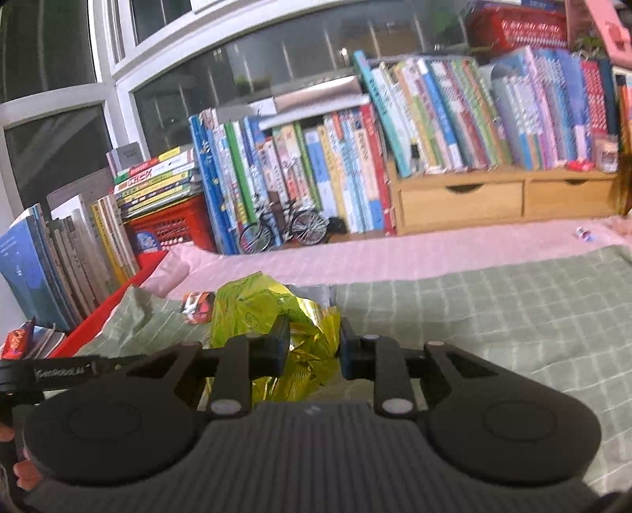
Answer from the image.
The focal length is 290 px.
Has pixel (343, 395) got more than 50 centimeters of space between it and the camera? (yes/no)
no
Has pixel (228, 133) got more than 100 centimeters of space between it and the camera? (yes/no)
no
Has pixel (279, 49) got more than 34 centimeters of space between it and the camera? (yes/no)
yes
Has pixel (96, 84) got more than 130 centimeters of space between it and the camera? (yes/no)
no
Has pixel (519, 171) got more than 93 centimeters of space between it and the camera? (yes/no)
no
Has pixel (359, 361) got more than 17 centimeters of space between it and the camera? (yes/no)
no
